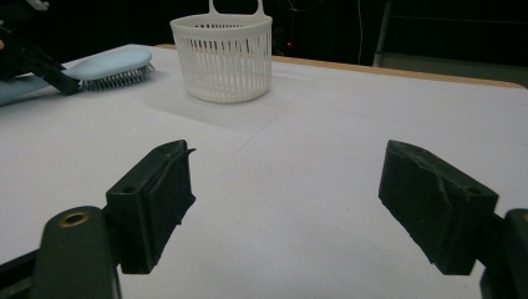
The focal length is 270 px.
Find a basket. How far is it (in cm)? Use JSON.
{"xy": [222, 41], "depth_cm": 30.3}
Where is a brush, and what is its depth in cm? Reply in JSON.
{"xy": [117, 69], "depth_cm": 40.4}
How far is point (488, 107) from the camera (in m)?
0.32
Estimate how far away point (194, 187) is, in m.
0.22
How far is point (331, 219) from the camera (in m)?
0.19
